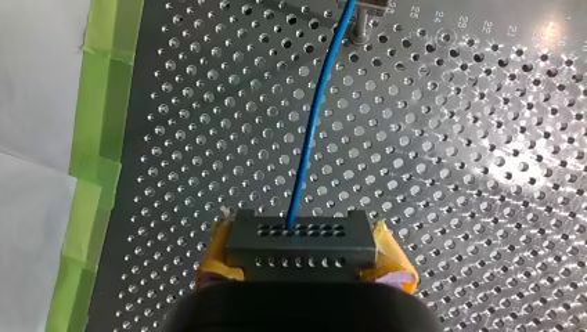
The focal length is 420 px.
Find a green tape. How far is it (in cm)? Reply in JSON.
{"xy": [115, 14], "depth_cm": 37.9}
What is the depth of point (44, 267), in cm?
42.6
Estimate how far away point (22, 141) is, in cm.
41.0
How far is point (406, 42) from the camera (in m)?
0.356
